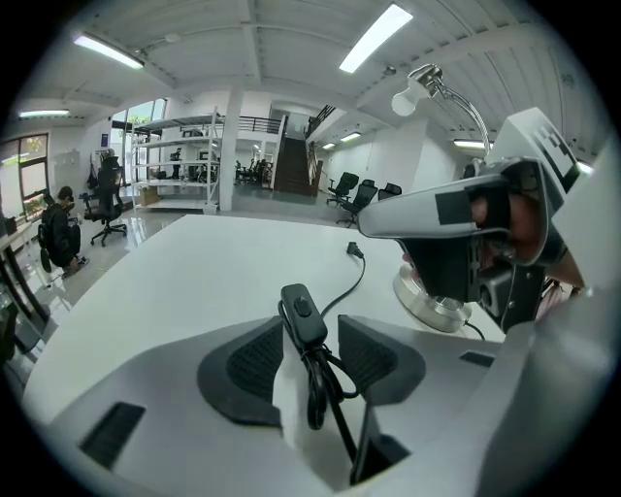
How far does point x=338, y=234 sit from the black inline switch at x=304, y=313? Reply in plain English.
I'd say 1.0 feet.
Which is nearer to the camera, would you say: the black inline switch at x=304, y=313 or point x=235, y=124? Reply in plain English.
The nearer one is the black inline switch at x=304, y=313.
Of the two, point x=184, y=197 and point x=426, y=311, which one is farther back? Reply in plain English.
Point x=184, y=197 is further away.
